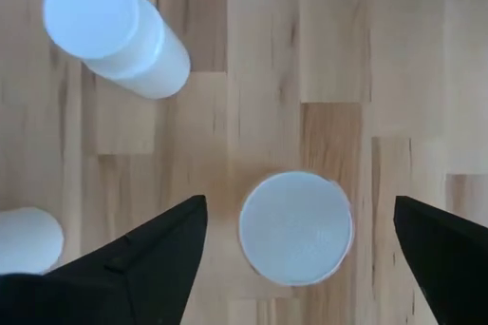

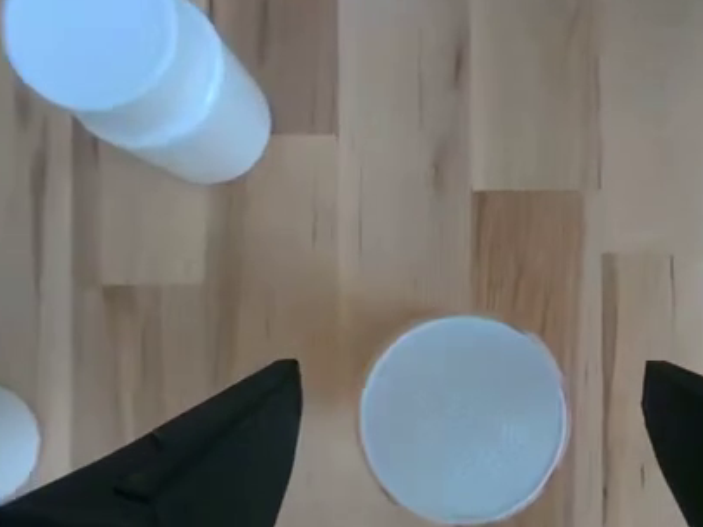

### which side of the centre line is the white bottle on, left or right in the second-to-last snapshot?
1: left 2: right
1

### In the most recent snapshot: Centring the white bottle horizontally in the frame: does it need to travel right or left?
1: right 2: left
1

